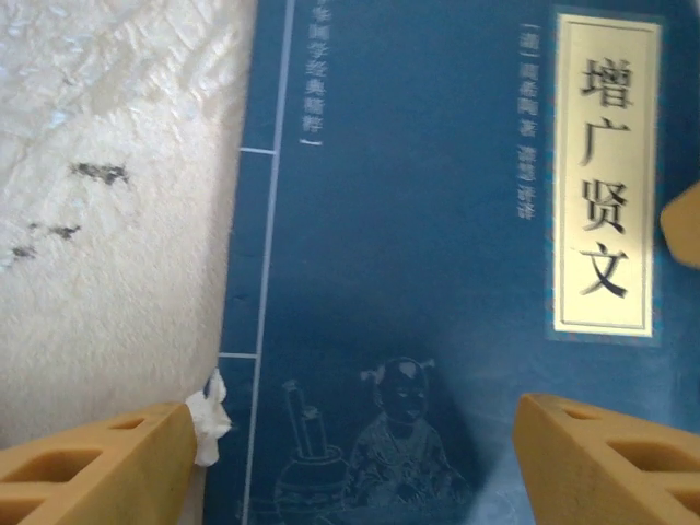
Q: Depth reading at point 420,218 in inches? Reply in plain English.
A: The depth is 4.3 inches.
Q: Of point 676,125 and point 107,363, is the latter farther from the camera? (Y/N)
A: N
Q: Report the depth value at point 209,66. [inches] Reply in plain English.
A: 4.5 inches.
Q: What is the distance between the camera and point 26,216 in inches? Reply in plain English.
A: I'd say 3.8 inches.
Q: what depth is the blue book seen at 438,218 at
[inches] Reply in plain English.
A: Approximately 4.4 inches.
